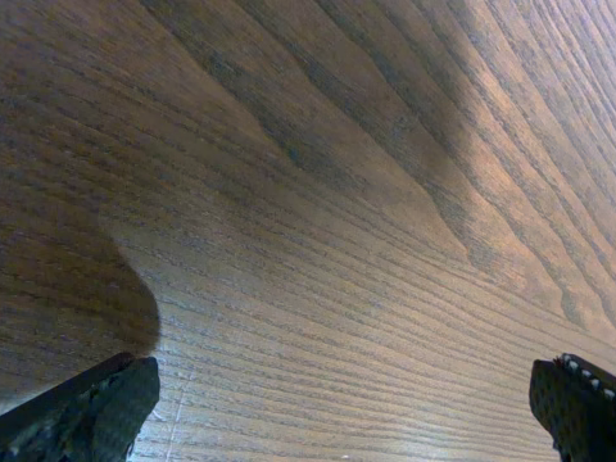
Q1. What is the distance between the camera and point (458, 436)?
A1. 182 millimeters

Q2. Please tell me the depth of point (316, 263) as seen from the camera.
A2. 125 millimeters

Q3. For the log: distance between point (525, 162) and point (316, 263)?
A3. 99 millimeters

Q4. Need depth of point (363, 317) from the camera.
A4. 139 millimeters

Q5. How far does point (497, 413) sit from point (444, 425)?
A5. 38 millimeters

